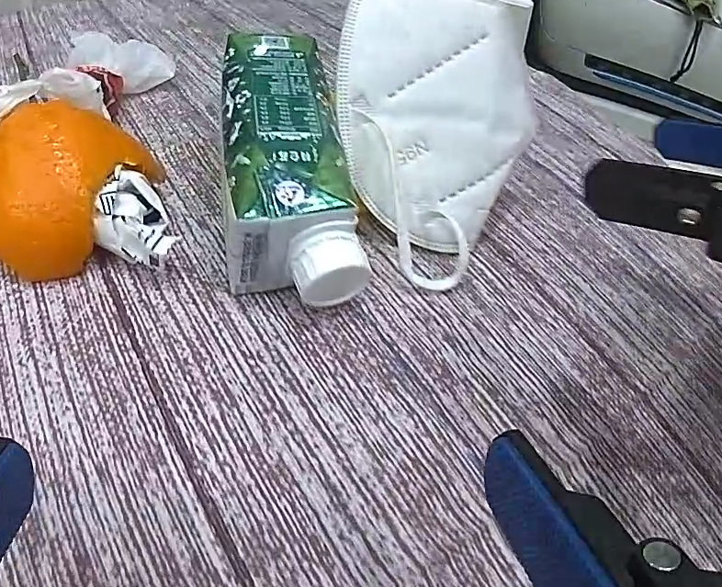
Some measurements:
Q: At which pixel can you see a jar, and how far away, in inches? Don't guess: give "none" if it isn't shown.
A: none
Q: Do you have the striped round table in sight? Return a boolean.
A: true
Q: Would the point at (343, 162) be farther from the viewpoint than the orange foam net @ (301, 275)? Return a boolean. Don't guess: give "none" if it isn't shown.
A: none
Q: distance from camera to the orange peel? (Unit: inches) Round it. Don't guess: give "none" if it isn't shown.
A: 8 inches
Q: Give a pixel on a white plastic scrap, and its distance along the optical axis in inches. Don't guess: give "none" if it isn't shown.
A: (120, 63), 12 inches
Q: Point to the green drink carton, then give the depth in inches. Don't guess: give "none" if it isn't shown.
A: (281, 160), 8 inches
